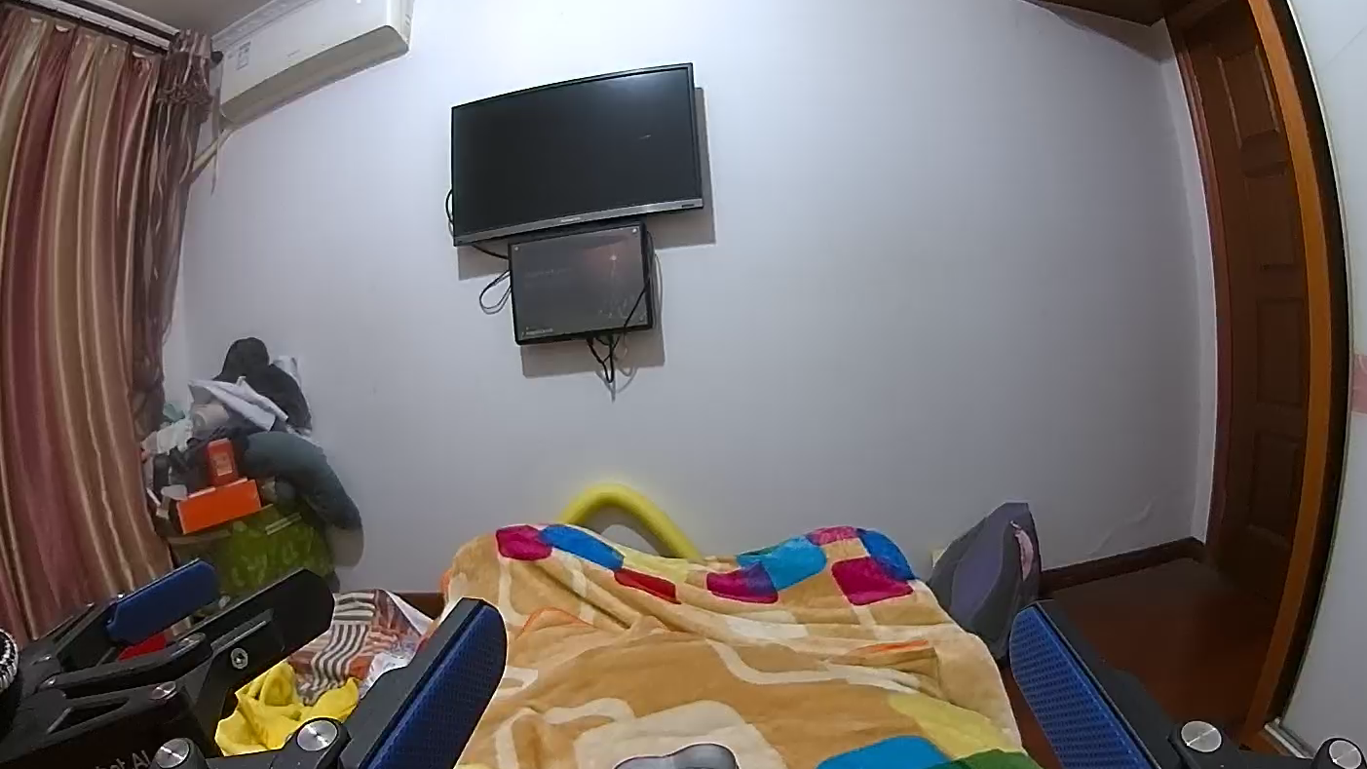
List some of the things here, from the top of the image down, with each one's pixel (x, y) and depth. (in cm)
1. black flat-screen television: [619, 145]; 147.3 cm
2. small black monitor: [596, 282]; 153.2 cm
3. gray backpack: [988, 574]; 151.2 cm

